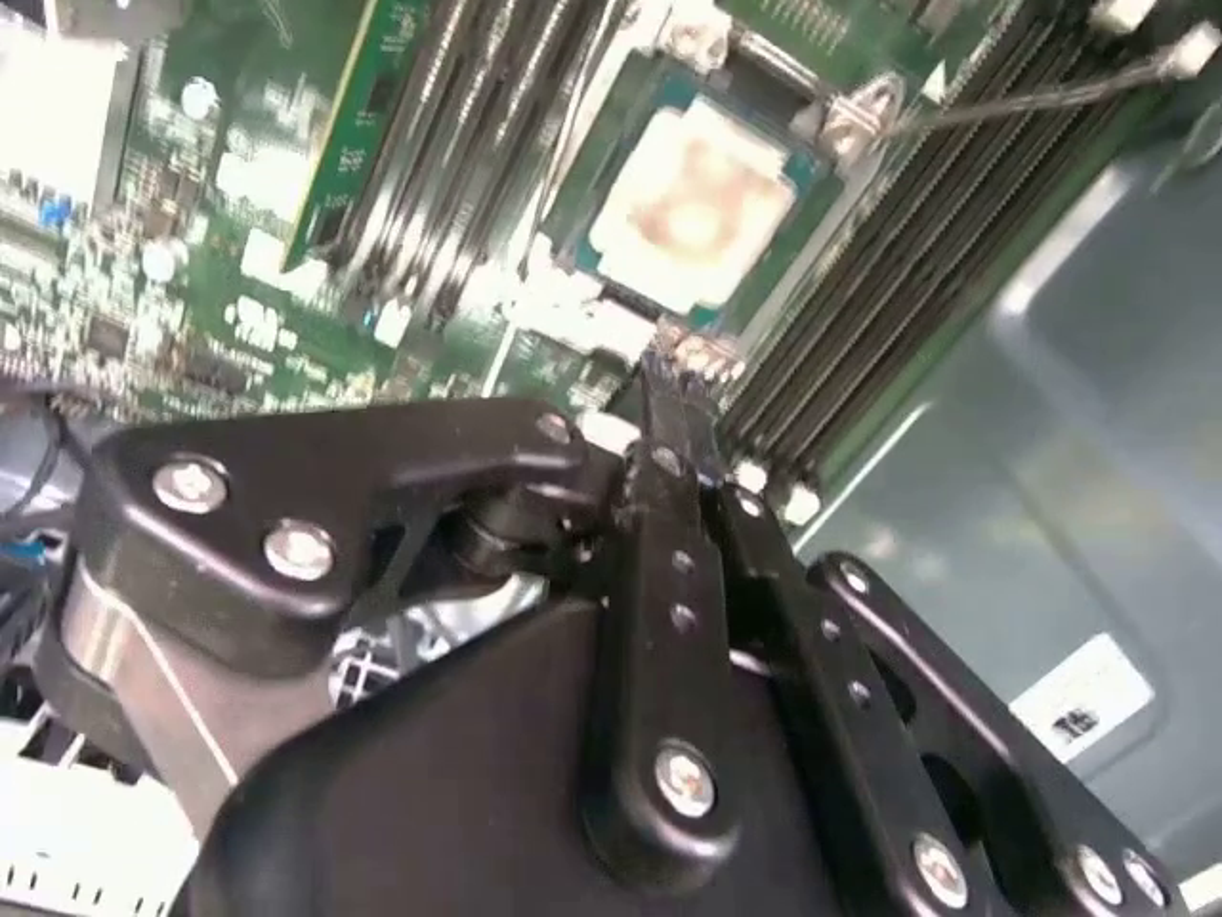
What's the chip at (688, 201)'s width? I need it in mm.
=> 43 millimeters.
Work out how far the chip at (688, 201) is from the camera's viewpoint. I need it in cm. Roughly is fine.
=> 19 centimeters.
